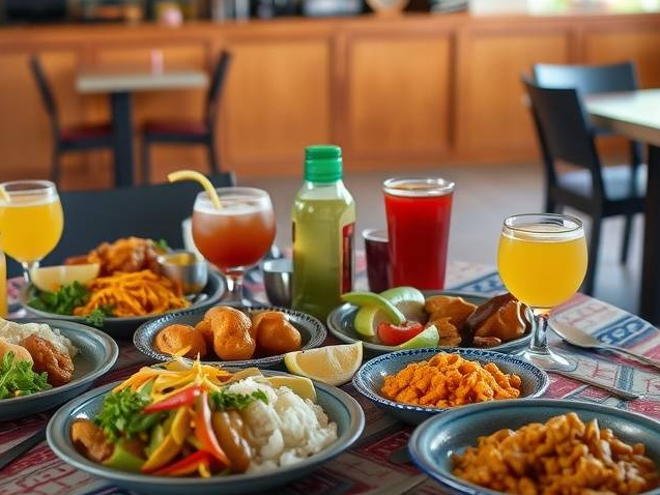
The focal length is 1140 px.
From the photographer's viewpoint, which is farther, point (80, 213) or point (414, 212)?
point (80, 213)

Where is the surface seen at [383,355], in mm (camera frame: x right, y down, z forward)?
(66, 134, 1417)

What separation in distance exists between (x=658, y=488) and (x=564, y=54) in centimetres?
654

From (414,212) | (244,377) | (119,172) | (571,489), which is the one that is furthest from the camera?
(119,172)

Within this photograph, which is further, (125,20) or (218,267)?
(125,20)

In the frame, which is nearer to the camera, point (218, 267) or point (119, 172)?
point (218, 267)

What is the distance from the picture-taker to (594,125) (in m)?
4.27

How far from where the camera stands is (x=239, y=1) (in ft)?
23.2

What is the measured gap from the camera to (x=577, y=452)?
1.10 meters

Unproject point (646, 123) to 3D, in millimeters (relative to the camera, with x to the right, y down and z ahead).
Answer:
(1057, -416, 3861)

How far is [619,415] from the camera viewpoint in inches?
48.0

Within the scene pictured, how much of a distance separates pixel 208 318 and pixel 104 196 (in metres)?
0.97

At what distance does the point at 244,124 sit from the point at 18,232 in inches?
207

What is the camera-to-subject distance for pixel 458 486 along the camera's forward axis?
41.9 inches

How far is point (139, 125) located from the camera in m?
6.69

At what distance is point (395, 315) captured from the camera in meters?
1.54

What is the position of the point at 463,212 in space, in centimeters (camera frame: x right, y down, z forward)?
(70, -18, 603)

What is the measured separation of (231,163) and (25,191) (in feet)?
16.9

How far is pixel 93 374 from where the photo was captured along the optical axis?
1369 mm

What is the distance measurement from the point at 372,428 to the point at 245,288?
640 millimetres

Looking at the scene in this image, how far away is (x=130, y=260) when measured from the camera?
5.92 ft

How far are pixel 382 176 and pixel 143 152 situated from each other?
1.61m

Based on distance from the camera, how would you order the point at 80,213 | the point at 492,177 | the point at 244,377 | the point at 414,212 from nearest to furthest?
the point at 244,377
the point at 414,212
the point at 80,213
the point at 492,177
